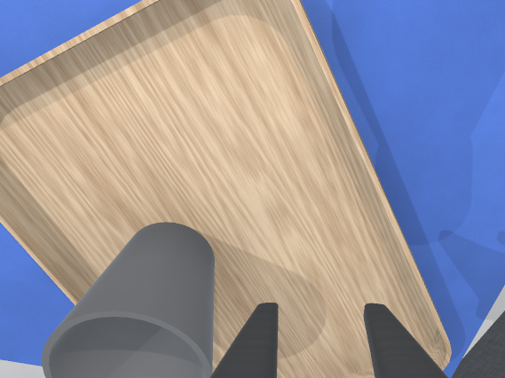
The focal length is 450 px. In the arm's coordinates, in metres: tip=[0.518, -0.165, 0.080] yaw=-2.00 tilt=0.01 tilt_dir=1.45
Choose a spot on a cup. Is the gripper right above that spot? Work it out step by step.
Cup: at (148, 291)
Where the gripper would land: (306, 142)
Gap right in the image ~ -0.069 m
Gap up in the image ~ -0.042 m
Image right, in the arm's axes = (cos(yaw), sin(yaw)) = (cos(-2.00), sin(-2.00)) = (-0.416, -0.909)
Image up, in the arm's axes = (-sin(yaw), cos(yaw)) = (0.909, -0.416)
Move = gap right * image right + gap up * image up = -0.069 * (-0.416, -0.909) + (-0.042) * (0.909, -0.416) = (-0.009, 0.080) m
New position = tip + move = (0.518, -0.165) + (-0.009, 0.080) = (0.509, -0.085) m
Distance to move = sqrt((-0.009)**2 + 0.080**2) = 0.081 m
Lined up (within 0.02 m)? 0.081 >= 0.02, so no
